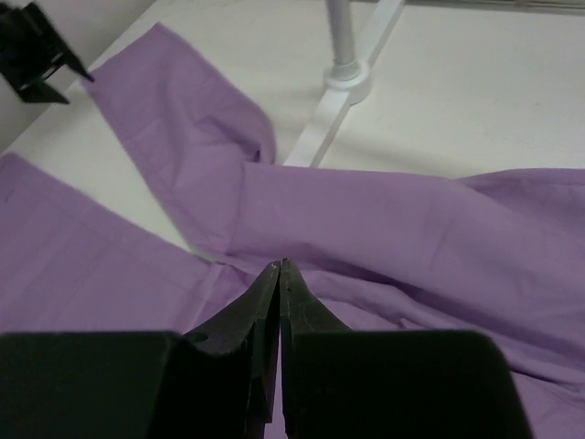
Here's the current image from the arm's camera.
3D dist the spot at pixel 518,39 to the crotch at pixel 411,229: 11.7 inches
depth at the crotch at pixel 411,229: 12.1 inches
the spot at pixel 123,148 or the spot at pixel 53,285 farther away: the spot at pixel 123,148
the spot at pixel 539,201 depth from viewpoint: 12.5 inches
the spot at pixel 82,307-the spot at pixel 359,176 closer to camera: the spot at pixel 359,176
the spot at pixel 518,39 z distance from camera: 16.6 inches
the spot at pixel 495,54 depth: 16.5 inches
